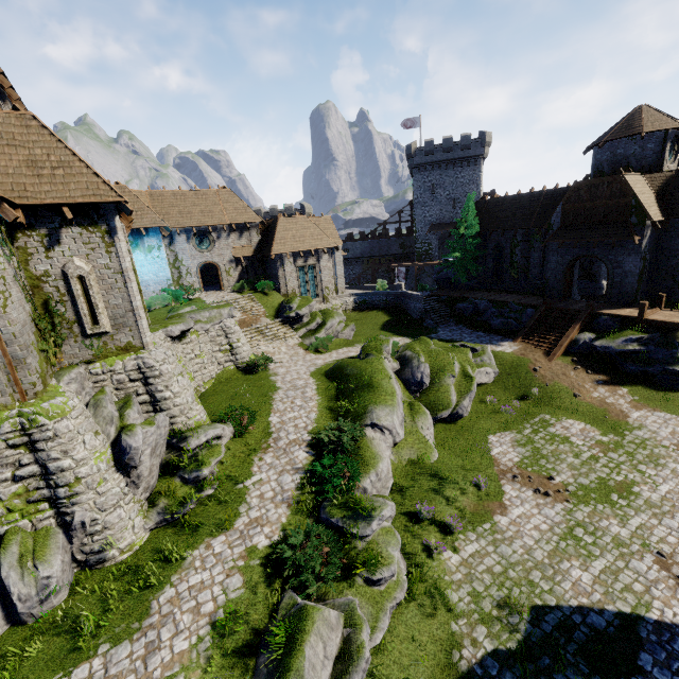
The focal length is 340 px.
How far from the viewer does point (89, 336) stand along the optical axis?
12805 mm

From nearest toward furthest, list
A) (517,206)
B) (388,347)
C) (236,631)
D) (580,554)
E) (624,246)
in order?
(236,631) → (580,554) → (388,347) → (624,246) → (517,206)

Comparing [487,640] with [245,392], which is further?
[245,392]

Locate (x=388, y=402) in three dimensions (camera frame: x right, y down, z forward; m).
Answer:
(2.36, 3.02, 16.22)

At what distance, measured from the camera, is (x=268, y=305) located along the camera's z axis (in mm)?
30406

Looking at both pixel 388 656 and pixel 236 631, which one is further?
pixel 388 656

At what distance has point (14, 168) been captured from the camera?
36.2 feet

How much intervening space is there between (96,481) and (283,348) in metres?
16.4

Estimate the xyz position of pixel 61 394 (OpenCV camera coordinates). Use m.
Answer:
(-8.51, 1.67, 10.38)

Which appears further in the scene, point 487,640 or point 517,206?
point 517,206

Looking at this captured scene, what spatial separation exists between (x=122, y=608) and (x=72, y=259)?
11.1 m

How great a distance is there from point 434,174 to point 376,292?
25.8 metres

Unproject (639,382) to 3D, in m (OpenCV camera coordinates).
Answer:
(18.48, 2.65, 20.94)

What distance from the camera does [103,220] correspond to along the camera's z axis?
12.3 metres

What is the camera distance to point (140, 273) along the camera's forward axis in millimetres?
26062

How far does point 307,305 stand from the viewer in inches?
1126

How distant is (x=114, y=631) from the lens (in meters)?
8.58

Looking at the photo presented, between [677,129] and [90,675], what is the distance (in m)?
40.3

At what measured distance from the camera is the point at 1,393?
938cm

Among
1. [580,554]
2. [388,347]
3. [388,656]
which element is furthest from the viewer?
[388,347]

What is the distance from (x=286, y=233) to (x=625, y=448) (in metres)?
28.8

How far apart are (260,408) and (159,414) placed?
567cm

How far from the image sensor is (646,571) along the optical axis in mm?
10719
